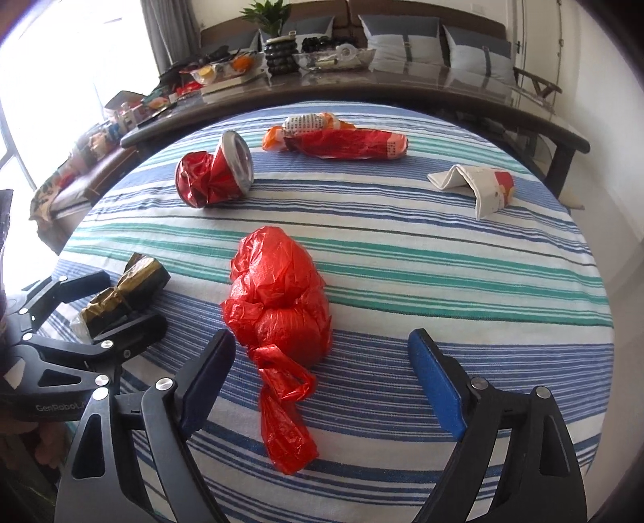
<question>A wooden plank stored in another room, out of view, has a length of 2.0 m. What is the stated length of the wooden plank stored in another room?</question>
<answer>The stated length of the wooden plank is 2.0 m.</answer>
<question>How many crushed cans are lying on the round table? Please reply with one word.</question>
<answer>One</answer>
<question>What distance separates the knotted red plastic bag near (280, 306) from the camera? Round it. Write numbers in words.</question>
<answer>eleven centimetres</answer>
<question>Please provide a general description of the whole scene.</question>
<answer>A round table covered with a striped cloth holds a crushed can, a knotted red plastic bag and several wrappers or packets. Black gripper parts extend into the foreground. Behind the table are a dark, glossy table bearing various items, a seat with cushions and a bright window.</answer>
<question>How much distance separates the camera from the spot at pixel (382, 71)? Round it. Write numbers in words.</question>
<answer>forty-nine centimetres</answer>
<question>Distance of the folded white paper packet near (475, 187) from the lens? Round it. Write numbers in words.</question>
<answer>sixteen centimetres</answer>
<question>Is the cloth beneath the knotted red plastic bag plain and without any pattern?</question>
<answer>No, the cloth has a striped pattern.</answer>
